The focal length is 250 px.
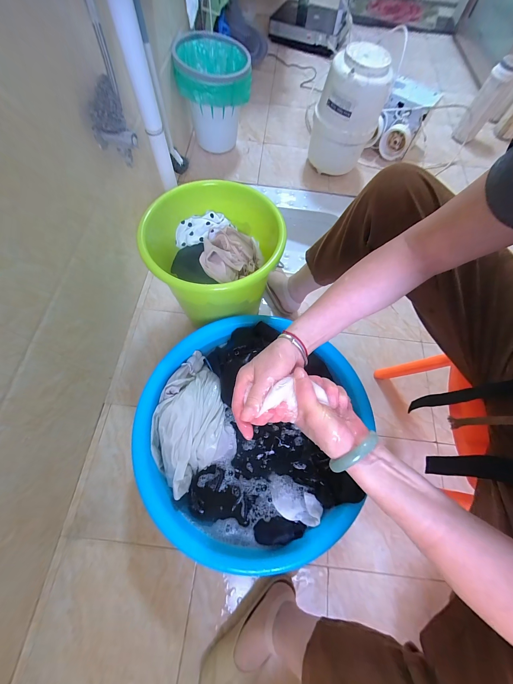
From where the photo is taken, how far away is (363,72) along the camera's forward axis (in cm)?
80.6

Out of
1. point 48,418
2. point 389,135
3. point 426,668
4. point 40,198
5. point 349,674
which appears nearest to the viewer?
point 426,668

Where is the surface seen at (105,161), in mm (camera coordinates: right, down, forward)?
(-352, -421, 590)

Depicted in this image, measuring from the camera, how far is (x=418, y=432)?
2.320 ft

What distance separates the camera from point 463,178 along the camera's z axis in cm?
115.7

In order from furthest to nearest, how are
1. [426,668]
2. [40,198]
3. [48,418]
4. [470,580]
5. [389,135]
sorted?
[389,135] > [48,418] > [40,198] > [426,668] > [470,580]

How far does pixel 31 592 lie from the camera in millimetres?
509

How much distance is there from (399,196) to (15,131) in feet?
1.971

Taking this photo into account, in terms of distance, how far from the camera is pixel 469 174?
45.90 inches

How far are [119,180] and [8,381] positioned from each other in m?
0.528

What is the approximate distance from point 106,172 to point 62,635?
100.4 cm

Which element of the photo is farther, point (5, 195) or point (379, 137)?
point (379, 137)

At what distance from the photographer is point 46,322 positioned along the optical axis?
0.479 meters

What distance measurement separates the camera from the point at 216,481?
1.686 feet

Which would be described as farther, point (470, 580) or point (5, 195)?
point (5, 195)

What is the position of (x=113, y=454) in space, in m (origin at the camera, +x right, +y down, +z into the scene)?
(-0.366, 0.286, 0.647)

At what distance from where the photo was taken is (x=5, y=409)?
41.6 centimetres

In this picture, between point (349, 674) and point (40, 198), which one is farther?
point (40, 198)

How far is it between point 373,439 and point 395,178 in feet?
1.288

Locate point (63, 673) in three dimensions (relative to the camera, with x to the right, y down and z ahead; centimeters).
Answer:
(-37.8, 65.1, 49.8)

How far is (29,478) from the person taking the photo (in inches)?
18.77

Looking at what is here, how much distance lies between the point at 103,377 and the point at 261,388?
1.841ft

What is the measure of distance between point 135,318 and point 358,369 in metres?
0.714
